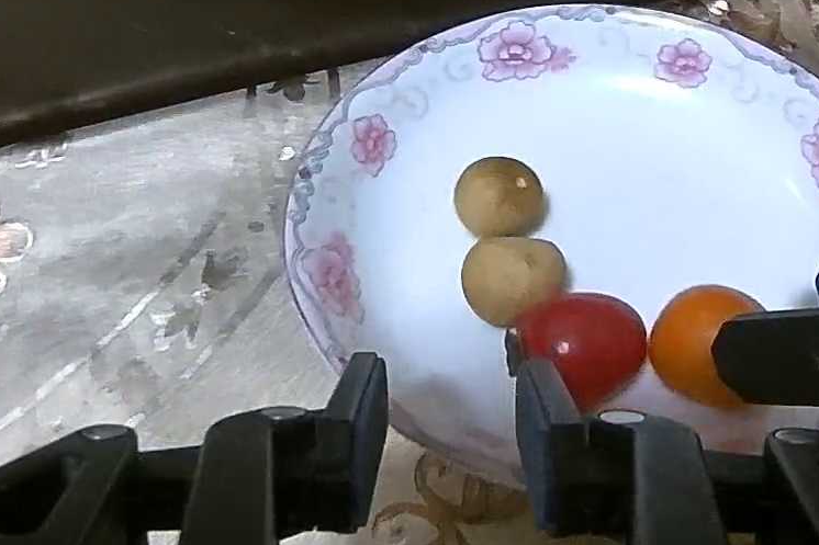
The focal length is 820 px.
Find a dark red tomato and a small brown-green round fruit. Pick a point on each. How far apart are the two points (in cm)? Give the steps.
Dark red tomato: pixel (595, 337), depth ~ 19.5 cm
Small brown-green round fruit: pixel (497, 199), depth ~ 23.7 cm
Gap in the image plane ~ 3.9 cm
Depth gap = 23.7 - 19.5 = 4.2 cm
Distance = sqrt(gap in the image plane**2 + depth gap**2) = sqrt(3.9**2 + 4.2**2) = 5.7 cm
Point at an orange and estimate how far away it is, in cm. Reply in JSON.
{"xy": [680, 347], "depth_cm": 19.4}
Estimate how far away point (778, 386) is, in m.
0.146
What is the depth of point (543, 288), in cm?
21.1
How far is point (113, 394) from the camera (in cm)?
22.0
